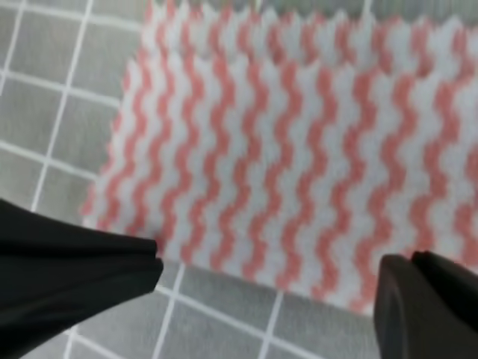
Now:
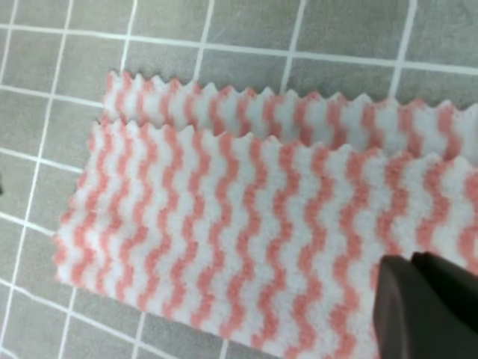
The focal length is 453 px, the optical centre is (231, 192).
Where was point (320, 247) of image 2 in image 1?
[397, 186]
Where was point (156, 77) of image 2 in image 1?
[205, 3]
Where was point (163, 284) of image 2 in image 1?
[209, 233]
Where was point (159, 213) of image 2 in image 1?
[206, 157]
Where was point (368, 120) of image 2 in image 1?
[459, 45]
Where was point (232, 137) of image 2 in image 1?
[297, 67]
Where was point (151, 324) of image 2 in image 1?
[192, 277]
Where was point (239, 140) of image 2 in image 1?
[304, 71]
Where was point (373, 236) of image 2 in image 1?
[461, 175]
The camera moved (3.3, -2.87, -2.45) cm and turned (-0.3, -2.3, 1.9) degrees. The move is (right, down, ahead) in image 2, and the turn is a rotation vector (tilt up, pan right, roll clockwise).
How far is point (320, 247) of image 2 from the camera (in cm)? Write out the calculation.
In image 1: (397, 186)
Lens distortion: small
With the camera's turn undone = (397, 186) rotated by (0.3, 2.3, -1.9) degrees = (418, 178)
Shift in x = 418 - 320 = 98 px
Pixels from centre = 418 - 231 = 187 px
Depth = (focal length * move right - pixels from centre * move ahead) / shift = (453 * 3.3 - 187 * (-2.45)) / 98 = (1494.9 - (-458.15)) / 98 = 1953.05 / 98 = 19.9 cm
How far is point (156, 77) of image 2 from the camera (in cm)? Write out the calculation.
In image 1: (205, 3)
Lens distortion: small
With the camera's turn undone = (205, 3) rotated by (0.3, 2.3, -1.9) degrees = (217, 1)
Shift in y = 1 - 77 = -76 px
Pixels from centre = 1 - 192 = -191 px
Depth = (focal length * move down - pixels from centre * move ahead) / shift = (453 * (-2.87) - (-191) * (-2.45)) / (-76) = (-1300.11 - 467.95) / (-76) = -1768.06 / (-76) = 23.3 cm
